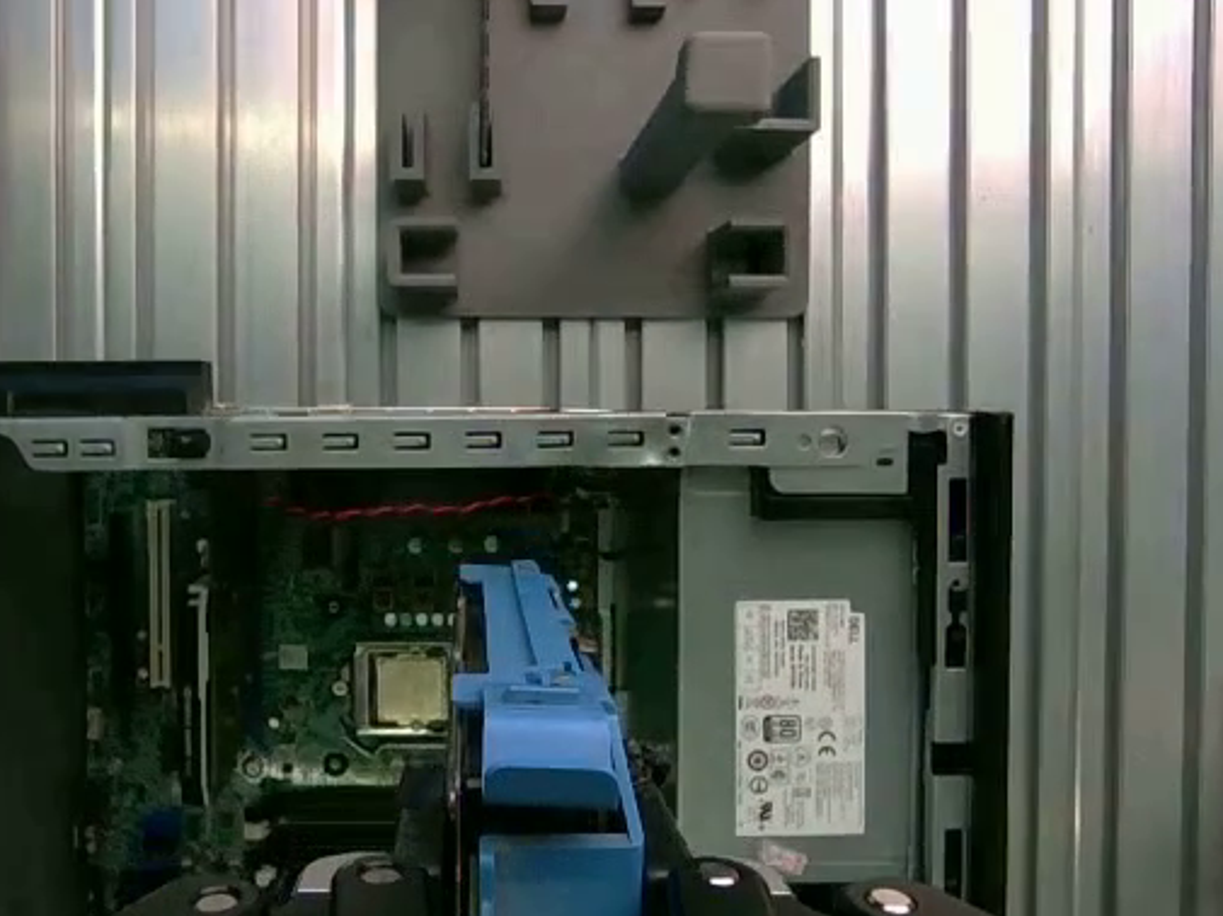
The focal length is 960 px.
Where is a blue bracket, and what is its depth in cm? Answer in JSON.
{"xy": [560, 890], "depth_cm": 12.4}
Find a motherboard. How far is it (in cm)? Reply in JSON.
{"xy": [270, 648], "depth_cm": 45.3}
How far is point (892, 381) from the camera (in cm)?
46.6
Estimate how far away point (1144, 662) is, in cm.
46.7
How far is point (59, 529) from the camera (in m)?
0.42
